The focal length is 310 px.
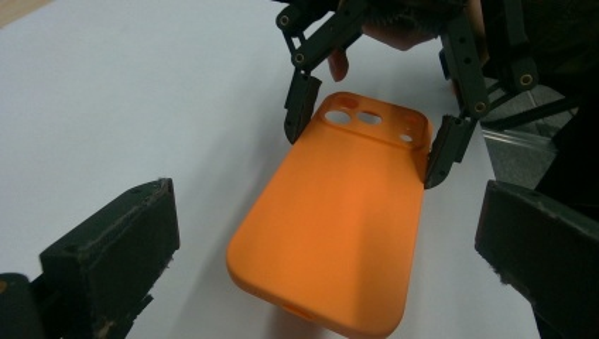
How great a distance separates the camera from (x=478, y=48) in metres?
0.155

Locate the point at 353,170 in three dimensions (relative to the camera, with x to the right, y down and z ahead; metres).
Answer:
(0.029, 0.000, 0.166)

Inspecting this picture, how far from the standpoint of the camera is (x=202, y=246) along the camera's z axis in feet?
0.627

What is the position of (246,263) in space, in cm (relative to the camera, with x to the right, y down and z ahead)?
(-2.1, 3.7, 12.2)

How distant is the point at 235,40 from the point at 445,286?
0.319 meters

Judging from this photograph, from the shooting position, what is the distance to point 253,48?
1.126ft

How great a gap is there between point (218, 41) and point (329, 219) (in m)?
0.283

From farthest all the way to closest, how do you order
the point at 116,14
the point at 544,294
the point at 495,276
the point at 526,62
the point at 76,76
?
1. the point at 116,14
2. the point at 76,76
3. the point at 495,276
4. the point at 526,62
5. the point at 544,294

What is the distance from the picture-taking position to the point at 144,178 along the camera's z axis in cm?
21.8

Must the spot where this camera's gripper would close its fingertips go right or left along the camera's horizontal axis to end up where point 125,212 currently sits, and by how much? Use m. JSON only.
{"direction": "left", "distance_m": 0.047}

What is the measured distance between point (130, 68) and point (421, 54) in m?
0.330

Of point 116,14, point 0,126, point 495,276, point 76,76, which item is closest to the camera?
point 495,276

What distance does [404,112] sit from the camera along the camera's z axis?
7.82 inches

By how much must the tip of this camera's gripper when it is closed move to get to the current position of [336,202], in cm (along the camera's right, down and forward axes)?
(0.8, 0.9, 3.5)

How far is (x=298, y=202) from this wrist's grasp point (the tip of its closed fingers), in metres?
0.036

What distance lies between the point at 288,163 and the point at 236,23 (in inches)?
11.17

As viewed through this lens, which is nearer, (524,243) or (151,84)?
(524,243)

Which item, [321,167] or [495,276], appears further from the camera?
[495,276]

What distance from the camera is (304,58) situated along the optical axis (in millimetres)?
167

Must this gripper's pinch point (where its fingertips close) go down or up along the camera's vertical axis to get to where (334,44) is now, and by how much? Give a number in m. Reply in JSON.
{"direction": "up", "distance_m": 0.076}

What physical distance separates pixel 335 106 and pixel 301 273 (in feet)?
0.398

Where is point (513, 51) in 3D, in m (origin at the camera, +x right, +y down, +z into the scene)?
(0.098, -0.054, 0.139)

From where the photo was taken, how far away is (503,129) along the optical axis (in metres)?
1.325

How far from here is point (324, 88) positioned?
311 mm

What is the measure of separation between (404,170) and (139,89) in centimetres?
24.2

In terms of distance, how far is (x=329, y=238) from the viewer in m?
0.134

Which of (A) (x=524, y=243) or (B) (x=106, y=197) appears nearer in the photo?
(A) (x=524, y=243)
